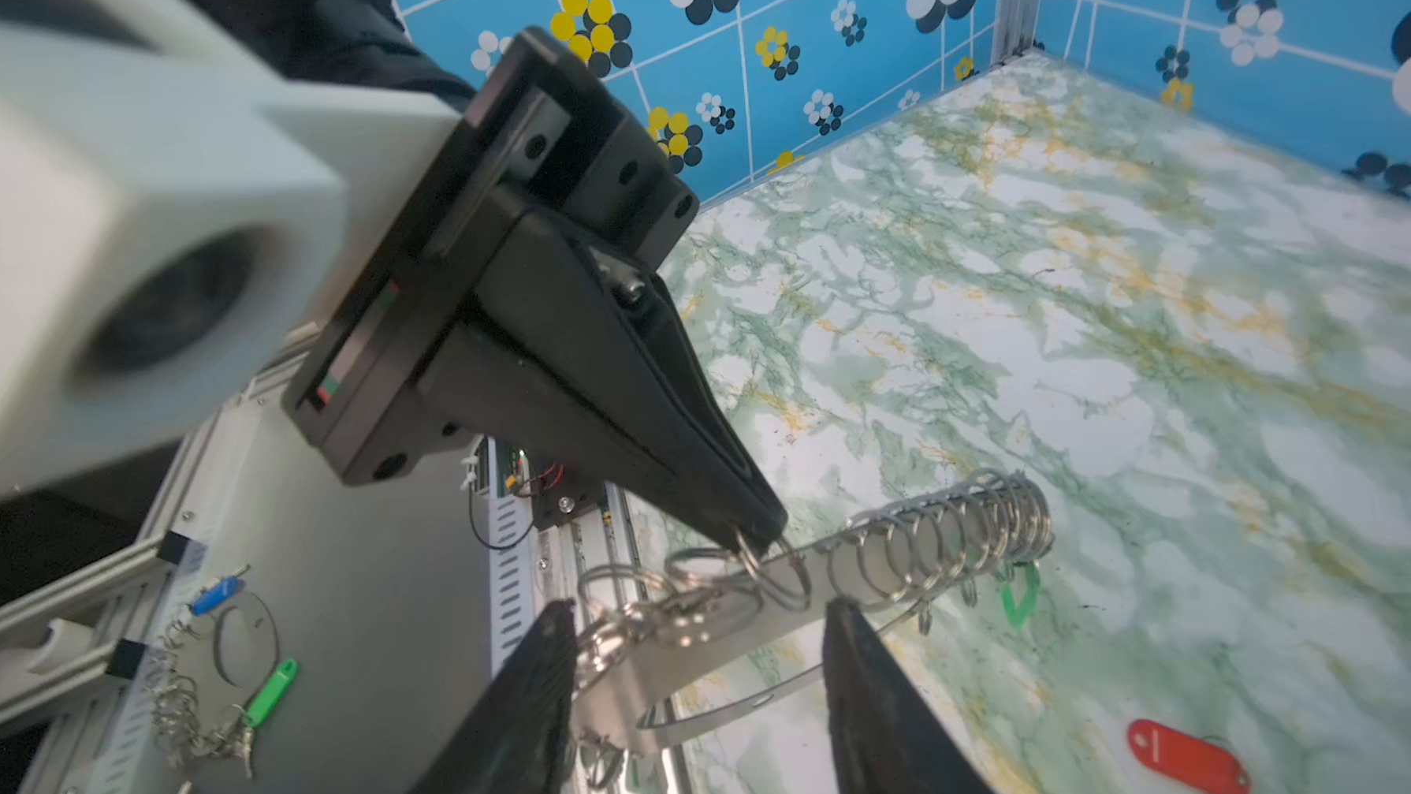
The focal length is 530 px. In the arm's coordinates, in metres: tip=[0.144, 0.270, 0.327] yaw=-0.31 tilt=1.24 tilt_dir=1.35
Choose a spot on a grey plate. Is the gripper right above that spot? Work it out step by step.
Grey plate: pixel (724, 644)
Spot straight below the gripper: (720, 659)
Error right in the image: about 0.000 m
Error up in the image: about 0.002 m
Image right, in the arm's axes = (cos(yaw), sin(yaw)) = (cos(-0.31), sin(-0.31)) = (0.952, -0.305)
Image up, in the arm's axes = (-sin(yaw), cos(yaw)) = (0.305, 0.952)
Move = error right * image right + error up * image up = 0.000 * (0.952, -0.305) + 0.002 * (0.305, 0.952) = (0.001, 0.002) m
Target = tip + move = (0.144, 0.270) + (0.001, 0.002) = (0.145, 0.272) m
Distance to move = sqrt(0.001^2 + 0.002^2) = 0.002 m
Lined up (within 0.02 m)? 0.002 < 0.02, so yes
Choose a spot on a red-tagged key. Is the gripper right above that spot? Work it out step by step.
Red-tagged key: pixel (1187, 758)
Spot straight below the gripper: (720, 659)
Error right in the image: about 0.187 m
Error up in the image: about 0.005 m (measured parallel to the ground, though from here the point appears below the landing spot)
Image right, in the arm's axes = (cos(yaw), sin(yaw)) = (cos(-0.31), sin(-0.31)) = (0.952, -0.305)
Image up, in the arm's axes = (-sin(yaw), cos(yaw)) = (0.305, 0.952)
Move = error right * image right + error up * image up = 0.187 * (0.952, -0.305) + 0.005 * (0.305, 0.952) = (0.180, -0.052) m
Target = tip + move = (0.144, 0.270) + (0.180, -0.052) = (0.324, 0.218) m
Distance to move = sqrt(0.180^2 + (-0.052)^2) = 0.187 m
Lined up (within 0.02 m)? 0.187 >= 0.02, so no
